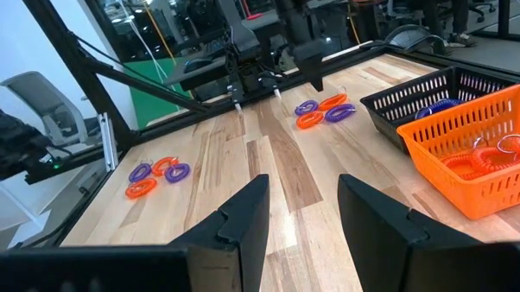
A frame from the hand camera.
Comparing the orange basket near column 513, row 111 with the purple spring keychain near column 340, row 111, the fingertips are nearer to the orange basket.
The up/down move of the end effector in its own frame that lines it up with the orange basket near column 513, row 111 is 26 mm down.
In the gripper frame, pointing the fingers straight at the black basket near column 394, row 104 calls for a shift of 157 mm to the right and 45 mm down.
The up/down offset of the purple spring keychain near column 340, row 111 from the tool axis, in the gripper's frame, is 83 mm down.
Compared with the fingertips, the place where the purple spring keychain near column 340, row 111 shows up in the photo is higher.
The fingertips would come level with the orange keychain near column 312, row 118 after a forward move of 416 mm.
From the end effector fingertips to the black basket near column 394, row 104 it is 353 mm.
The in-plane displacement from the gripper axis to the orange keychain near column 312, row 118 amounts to 47 mm to the right and 97 mm down.
